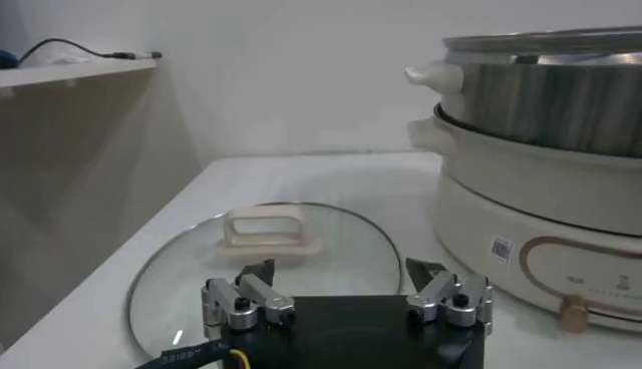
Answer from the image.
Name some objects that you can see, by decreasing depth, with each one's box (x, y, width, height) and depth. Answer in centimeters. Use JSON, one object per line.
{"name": "glass pot lid", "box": [125, 203, 278, 154], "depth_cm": 33.9}
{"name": "white electric cooker", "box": [406, 27, 236, 305], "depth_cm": 23.4}
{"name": "stainless steel steamer pot", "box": [406, 26, 236, 131], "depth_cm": 20.8}
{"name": "glass pot lid", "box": [442, 26, 200, 28], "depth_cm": 19.0}

